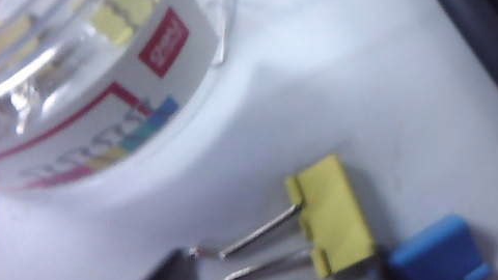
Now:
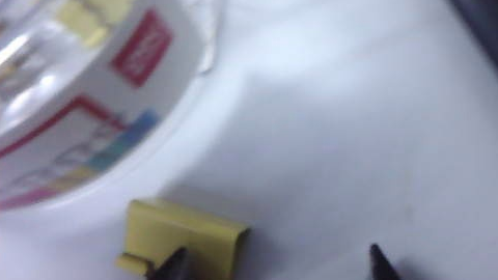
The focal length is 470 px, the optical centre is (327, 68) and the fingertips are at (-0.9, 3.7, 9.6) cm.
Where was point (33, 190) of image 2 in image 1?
[73, 168]
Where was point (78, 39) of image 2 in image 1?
[108, 40]
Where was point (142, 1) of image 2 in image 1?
[164, 2]
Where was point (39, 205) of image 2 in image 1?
[76, 184]
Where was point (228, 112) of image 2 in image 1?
[240, 99]
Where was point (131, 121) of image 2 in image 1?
[155, 107]
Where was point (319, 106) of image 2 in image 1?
[321, 93]
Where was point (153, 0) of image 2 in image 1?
[172, 1]
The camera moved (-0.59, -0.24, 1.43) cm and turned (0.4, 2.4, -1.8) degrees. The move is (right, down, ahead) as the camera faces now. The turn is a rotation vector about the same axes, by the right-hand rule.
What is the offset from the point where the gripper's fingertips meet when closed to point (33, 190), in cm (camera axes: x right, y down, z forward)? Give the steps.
In image 1: (73, 168)
Lens distortion: small
Corrected for the turn = (73, 168) rotated by (-0.4, -2.4, 1.8) degrees = (43, 165)
Parallax in y = 165 - 190 = -25 px
Pixels from centre = 165 - 68 = 97 px
Depth = (focal length * move down - pixels from centre * move ahead) / parallax = (470 * (-0.24) - 97 * 1.43) / (-25) = (-112.8 - 138.71) / (-25) = -251.51 / (-25) = 10.1 cm
Right of the camera = (x - centre x) * depth / focal length = (33 - 327) * 10.1 / 470 = -6.3 cm
Down from the camera = (y - centre y) * depth / focal length = (190 - 68) * 10.1 / 470 = 2.6 cm
From the fingertips = (right, down, depth) - fingertips = (-6.3, 2.6, 10.1) - (-0.9, 3.7, 9.6) = (-5.4, -1.1, 0.5) cm
Between the fingers? no
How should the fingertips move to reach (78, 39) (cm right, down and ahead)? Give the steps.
In image 1: (108, 40)
Lens distortion: small
Corrected for the turn = (108, 40) rotated by (-0.4, -2.4, 1.8) degrees = (85, 35)
Parallax in x = 85 - 78 = 7 px, too small to triangulate
Depth ≈ 7.6 cm
Right of the camera = (x - centre x) * depth / focal length = (78 - 327) * 7.6 / 470 = -4.0 cm
Down from the camera = (y - centre y) * depth / focal length = (39 - 68) * 7.6 / 470 = -0.5 cm
From the fingertips = (right, down, depth) - fingertips = (-4.0, -0.5, 7.6) - (-0.9, 3.7, 9.6) = (-3.1, -4.2, -2.0) cm
Between the fingers? no
